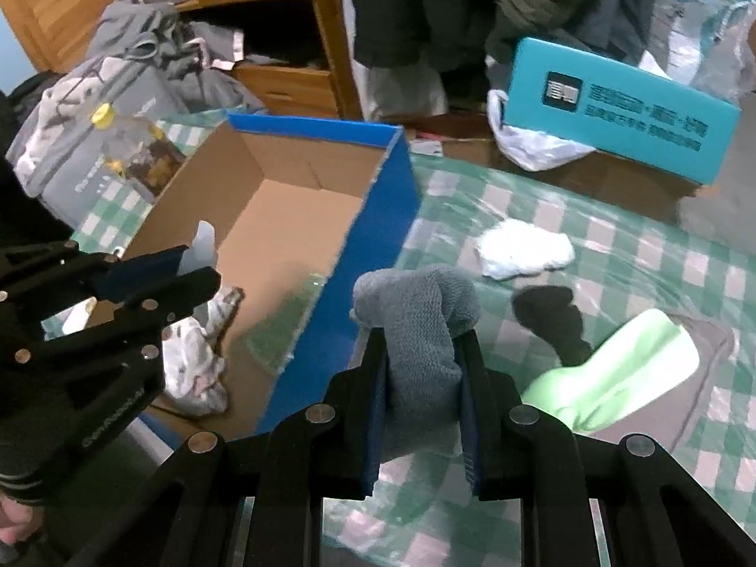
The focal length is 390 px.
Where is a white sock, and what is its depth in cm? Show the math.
Position in the image: (524, 248)
Opposite edges: (520, 220), (528, 276)
Size in the image = sqrt((528 - 520)^2 + (276 - 220)^2) = 57 px
Real size ≈ 5.2 cm
Depth = focal length * real size / size in the image = 390 * 5.2 / 57 = 35.6 cm
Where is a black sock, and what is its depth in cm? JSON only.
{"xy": [549, 316], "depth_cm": 31.7}
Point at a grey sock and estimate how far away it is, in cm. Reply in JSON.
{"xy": [421, 335], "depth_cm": 10.4}
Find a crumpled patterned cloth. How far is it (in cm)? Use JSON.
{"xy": [196, 360], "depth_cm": 30.9}
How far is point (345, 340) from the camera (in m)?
0.30
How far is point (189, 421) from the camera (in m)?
0.29
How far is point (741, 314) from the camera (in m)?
0.32
